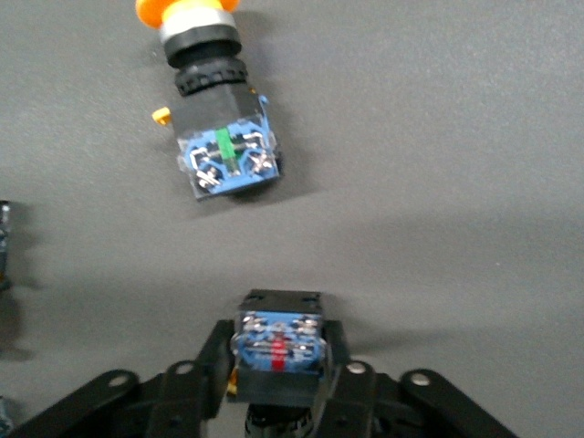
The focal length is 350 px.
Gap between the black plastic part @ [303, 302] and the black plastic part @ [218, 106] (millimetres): 68
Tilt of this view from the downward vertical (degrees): 7
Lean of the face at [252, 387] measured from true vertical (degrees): 88
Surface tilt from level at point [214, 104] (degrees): 6
